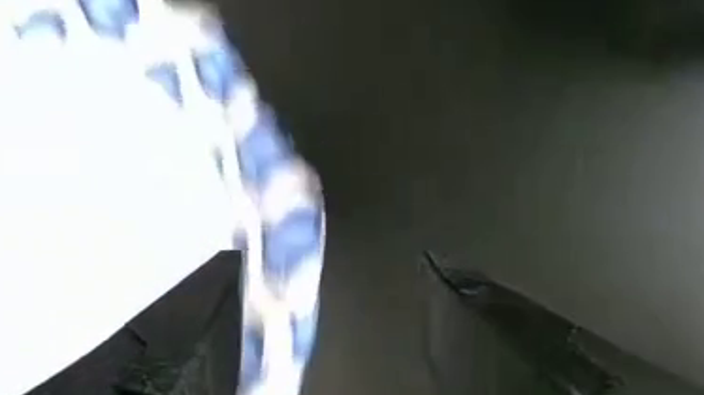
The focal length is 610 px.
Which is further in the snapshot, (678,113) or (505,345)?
(678,113)

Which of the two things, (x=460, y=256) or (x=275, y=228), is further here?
(x=460, y=256)

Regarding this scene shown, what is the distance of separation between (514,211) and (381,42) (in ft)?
0.27

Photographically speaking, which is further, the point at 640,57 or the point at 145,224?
the point at 640,57

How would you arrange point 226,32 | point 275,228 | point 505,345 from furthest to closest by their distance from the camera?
point 226,32, point 275,228, point 505,345

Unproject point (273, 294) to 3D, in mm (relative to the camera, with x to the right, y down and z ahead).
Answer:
(-23, 28, 177)

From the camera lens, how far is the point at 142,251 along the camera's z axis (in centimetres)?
20.2

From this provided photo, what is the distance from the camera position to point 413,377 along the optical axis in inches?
9.34

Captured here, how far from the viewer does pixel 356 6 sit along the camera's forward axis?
22.3 centimetres

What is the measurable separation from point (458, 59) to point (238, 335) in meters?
0.16

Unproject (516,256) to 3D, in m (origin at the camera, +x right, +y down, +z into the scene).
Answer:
(0.062, 0.023, 0.244)

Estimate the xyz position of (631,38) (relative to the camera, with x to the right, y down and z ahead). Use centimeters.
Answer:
(10.8, -6.2, 24.9)

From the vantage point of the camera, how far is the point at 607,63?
0.25 m

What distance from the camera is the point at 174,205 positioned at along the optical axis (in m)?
0.20

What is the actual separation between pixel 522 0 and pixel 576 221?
0.09 m

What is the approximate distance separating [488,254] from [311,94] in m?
0.09

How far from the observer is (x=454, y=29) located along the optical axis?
232 millimetres

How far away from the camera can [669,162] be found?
0.843 ft

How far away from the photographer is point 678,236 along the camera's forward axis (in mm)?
260

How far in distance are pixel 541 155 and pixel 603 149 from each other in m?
0.03

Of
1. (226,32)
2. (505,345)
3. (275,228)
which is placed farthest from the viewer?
(226,32)

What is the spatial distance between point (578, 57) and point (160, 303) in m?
0.21

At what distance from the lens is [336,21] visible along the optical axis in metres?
0.22
